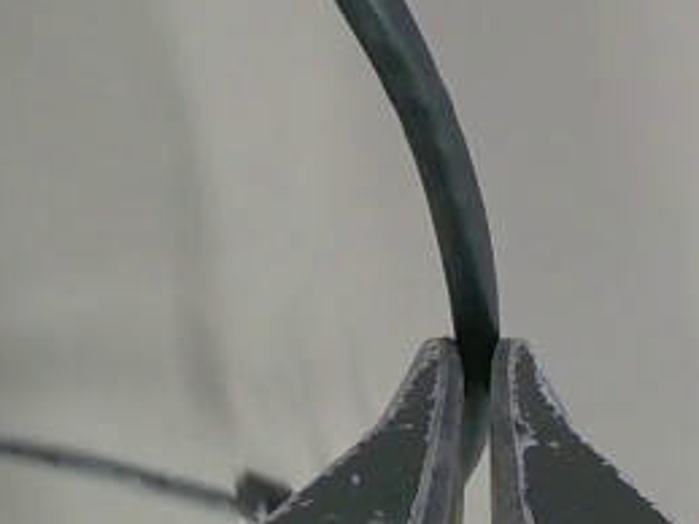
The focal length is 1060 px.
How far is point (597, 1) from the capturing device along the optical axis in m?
0.364

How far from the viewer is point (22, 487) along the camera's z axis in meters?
0.358

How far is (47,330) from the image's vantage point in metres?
0.355

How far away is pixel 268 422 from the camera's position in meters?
0.363

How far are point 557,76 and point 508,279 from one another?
0.073 m

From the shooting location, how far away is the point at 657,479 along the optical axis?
378 mm

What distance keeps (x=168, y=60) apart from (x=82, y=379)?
0.106m

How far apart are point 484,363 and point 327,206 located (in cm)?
23.2

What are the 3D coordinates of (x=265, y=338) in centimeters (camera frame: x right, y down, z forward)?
(-2.7, 2.5, 36.1)

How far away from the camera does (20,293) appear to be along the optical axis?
1.161ft

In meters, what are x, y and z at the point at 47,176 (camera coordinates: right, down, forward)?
(-0.095, -0.027, 0.352)

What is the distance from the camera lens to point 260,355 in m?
0.361

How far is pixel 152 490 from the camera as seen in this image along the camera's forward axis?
0.362m

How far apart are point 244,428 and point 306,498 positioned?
0.899 feet

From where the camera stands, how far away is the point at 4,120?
35.0cm

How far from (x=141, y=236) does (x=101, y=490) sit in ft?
0.273

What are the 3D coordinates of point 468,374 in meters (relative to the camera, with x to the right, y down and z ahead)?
(0.015, 0.014, 0.128)
